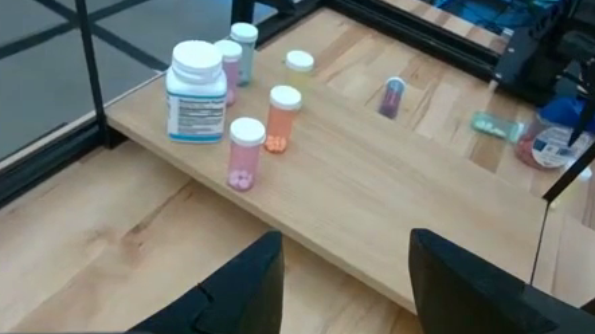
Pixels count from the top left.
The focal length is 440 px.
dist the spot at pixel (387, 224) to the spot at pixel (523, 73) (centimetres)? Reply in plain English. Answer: The spot at pixel (387, 224) and the spot at pixel (523, 73) are 43.6 cm apart.
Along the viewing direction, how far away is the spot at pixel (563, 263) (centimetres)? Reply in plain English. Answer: From where the picture was taken, the spot at pixel (563, 263) is about 44.3 cm away.
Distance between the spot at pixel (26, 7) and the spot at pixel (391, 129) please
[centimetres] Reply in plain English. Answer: The distance from the spot at pixel (26, 7) to the spot at pixel (391, 129) is 221.4 cm.
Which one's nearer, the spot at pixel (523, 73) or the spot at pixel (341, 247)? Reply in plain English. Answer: Between the spot at pixel (523, 73) and the spot at pixel (341, 247), the one closer to the camera is the spot at pixel (341, 247).
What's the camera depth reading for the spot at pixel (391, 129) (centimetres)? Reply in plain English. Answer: From the look of it, the spot at pixel (391, 129) is 46.9 cm from the camera.
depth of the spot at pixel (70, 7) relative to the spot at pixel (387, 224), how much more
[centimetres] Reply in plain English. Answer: The front-to-back separation from the spot at pixel (387, 224) back to the spot at pixel (70, 7) is 175.4 cm.
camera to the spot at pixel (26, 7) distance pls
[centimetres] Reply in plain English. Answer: From the look of it, the spot at pixel (26, 7) is 205.6 cm from the camera.
